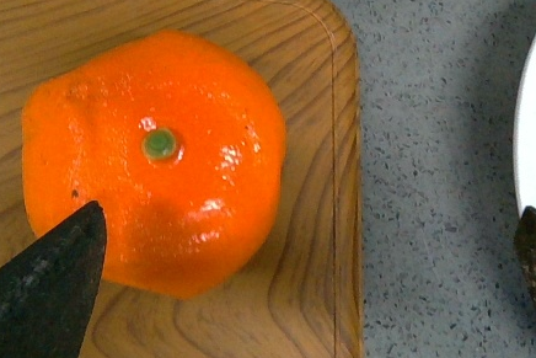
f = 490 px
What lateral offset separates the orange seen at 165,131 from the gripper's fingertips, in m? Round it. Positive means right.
-0.03
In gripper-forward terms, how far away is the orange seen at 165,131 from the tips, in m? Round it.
0.02
